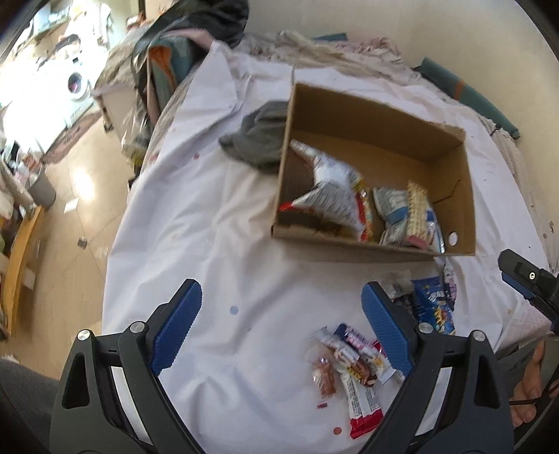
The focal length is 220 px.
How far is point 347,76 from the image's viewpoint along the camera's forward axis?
68.3cm

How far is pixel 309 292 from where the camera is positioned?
0.807 ft

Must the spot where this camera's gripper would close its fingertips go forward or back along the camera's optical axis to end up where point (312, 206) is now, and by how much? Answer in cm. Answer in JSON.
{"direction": "forward", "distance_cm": 5.6}

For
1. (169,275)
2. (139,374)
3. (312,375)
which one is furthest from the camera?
(169,275)

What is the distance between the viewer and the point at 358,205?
0.794ft

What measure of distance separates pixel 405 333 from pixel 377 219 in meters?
0.255

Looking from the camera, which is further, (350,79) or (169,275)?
(350,79)

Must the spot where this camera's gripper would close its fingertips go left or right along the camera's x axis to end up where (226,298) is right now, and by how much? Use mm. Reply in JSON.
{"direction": "left", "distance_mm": 60}

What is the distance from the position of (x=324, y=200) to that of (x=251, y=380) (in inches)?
7.82

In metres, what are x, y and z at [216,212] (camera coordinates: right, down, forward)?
(-0.092, -0.017, 0.297)

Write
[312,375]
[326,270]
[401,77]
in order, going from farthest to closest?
[401,77] > [326,270] > [312,375]

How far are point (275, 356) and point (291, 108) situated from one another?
274 mm

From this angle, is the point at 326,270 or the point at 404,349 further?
the point at 326,270

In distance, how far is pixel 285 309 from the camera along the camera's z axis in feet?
0.761

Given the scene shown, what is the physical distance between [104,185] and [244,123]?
1.061m

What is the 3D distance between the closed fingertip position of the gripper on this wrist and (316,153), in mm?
121

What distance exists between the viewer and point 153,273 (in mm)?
229

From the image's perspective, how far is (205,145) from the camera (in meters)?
0.369

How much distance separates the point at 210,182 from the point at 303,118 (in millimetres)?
172

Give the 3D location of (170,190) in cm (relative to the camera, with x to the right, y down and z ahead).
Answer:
(-17.5, -5.3, 30.8)

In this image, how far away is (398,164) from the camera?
0.320 meters

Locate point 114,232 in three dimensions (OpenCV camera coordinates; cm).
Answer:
(-75.9, 4.0, 76.5)

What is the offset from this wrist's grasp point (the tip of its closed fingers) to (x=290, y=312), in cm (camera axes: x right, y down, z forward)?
(1.2, 6.7, 10.0)

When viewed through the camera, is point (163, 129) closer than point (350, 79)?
Yes

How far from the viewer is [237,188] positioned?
0.319 m

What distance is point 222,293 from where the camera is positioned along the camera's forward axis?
23.0 cm

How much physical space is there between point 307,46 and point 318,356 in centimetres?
119.4
